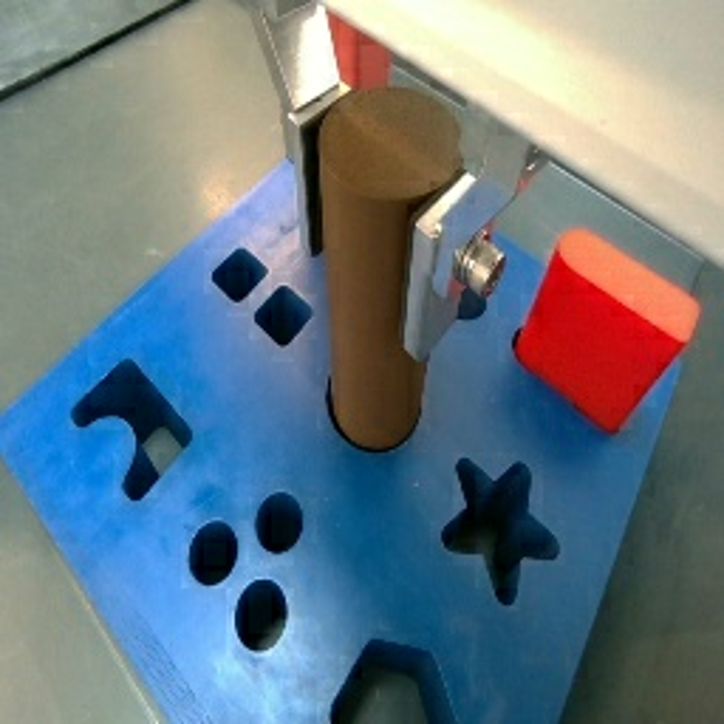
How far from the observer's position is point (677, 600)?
7.11 inches

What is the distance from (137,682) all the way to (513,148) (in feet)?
0.705

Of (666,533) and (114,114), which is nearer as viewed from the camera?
(666,533)

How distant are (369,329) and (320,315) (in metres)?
0.082

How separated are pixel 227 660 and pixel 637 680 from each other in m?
0.156

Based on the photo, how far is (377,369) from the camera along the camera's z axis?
0.154 meters

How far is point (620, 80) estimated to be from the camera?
61mm

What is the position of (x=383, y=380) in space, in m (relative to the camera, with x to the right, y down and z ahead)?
(0.010, 0.005, 0.158)

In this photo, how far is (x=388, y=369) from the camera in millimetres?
155

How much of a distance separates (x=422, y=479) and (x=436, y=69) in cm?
12.9

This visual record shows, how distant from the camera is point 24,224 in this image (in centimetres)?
31.6

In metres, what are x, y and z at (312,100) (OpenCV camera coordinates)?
(-0.012, -0.057, 0.128)

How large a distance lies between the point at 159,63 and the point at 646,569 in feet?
1.550

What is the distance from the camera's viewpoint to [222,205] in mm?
328

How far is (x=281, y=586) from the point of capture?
0.164 meters

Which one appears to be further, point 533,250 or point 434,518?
point 533,250

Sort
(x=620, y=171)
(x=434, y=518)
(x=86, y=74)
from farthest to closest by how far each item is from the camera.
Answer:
(x=86, y=74) → (x=434, y=518) → (x=620, y=171)

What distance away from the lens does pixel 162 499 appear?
0.582 ft

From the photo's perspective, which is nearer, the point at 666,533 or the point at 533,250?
the point at 666,533

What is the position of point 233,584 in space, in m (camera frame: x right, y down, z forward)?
(-0.045, 0.062, 0.164)

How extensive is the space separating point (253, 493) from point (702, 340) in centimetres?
26.4

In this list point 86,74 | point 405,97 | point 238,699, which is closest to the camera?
point 405,97

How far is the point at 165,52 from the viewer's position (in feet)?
1.380
